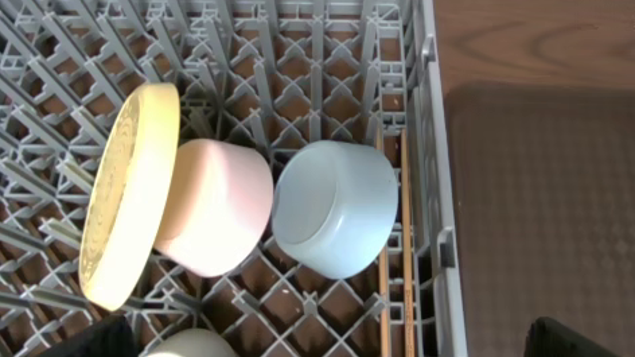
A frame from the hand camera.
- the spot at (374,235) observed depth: 0.332 meters.
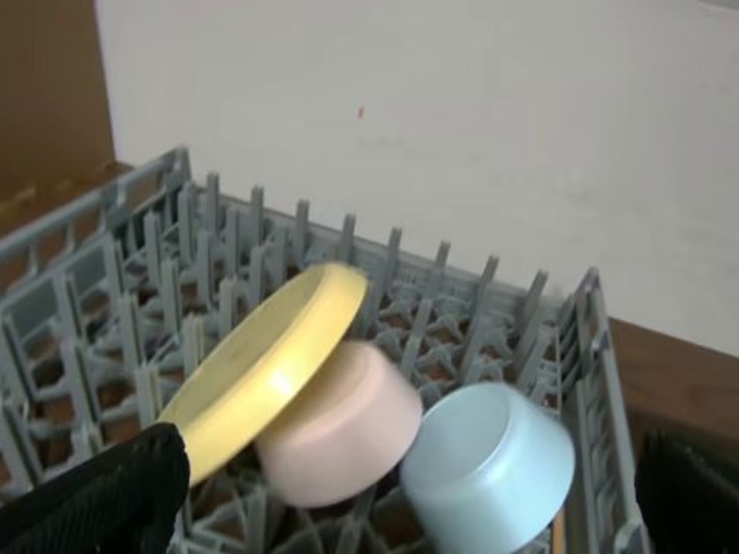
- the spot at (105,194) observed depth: 0.491 meters.
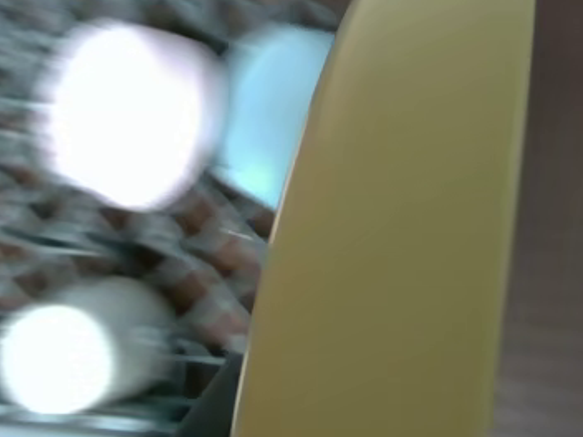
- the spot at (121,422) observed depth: 0.301 meters.
